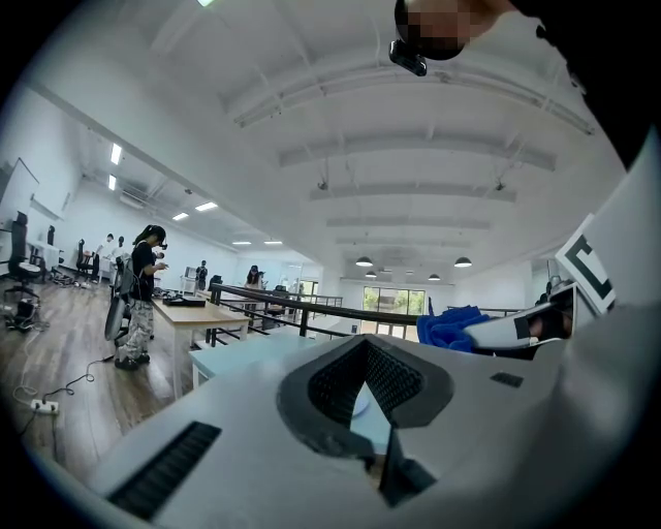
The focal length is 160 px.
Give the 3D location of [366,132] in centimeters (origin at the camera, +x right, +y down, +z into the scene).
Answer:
(63.6, -222.1, 225.4)

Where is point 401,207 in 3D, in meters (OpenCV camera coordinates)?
(2.116, -1.521, 4.243)

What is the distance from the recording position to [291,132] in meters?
2.318

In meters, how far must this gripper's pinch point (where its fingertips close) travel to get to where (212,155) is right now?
2.713

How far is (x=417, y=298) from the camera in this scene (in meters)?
6.682

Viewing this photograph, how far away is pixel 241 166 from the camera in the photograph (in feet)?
7.081

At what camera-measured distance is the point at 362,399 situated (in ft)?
1.443

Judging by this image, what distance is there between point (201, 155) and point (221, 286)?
71.84 inches

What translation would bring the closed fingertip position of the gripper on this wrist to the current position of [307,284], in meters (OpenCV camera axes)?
(-0.944, 1.031, 6.090)

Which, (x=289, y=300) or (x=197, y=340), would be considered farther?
(x=197, y=340)

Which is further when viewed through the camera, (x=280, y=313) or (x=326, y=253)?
(x=326, y=253)

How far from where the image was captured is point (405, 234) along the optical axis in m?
5.478

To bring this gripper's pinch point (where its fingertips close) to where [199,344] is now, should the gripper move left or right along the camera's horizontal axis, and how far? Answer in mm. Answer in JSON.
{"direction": "left", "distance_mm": 1917}

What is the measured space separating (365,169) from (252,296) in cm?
340.4

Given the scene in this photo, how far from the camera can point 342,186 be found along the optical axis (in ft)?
12.695

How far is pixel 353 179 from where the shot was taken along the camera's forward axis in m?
3.490

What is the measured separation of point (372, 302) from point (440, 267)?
3.657m

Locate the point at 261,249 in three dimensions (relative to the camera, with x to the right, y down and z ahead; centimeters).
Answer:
(-292.7, -36.9, 628.7)

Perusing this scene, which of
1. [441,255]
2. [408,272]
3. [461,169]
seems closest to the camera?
[461,169]

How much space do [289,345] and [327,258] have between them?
18.125 ft

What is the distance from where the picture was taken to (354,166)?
3.189 metres

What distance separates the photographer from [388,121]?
76.75 inches

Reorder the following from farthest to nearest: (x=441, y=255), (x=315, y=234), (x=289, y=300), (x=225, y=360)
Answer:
1. (x=441, y=255)
2. (x=315, y=234)
3. (x=289, y=300)
4. (x=225, y=360)

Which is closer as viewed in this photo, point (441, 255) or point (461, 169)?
point (461, 169)

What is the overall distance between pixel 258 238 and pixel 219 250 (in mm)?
1982

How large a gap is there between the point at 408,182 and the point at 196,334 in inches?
211.99

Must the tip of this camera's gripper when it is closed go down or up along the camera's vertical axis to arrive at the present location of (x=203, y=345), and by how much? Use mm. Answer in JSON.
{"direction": "down", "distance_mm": 1230}
